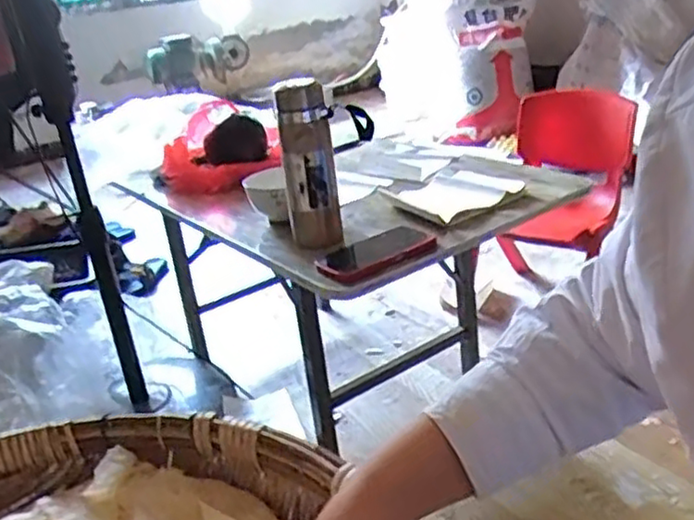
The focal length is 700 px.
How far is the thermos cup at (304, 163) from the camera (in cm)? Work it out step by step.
Opposite edges: (297, 78), (319, 248)
Actual size ≈ 24.6 cm
Apparent size = √((319 − 297)² + (248 − 78)²) = 171 px
Distance from the camera = focal length × actual size / apparent size = 700 × 24.6 / 171 = 100.7 cm
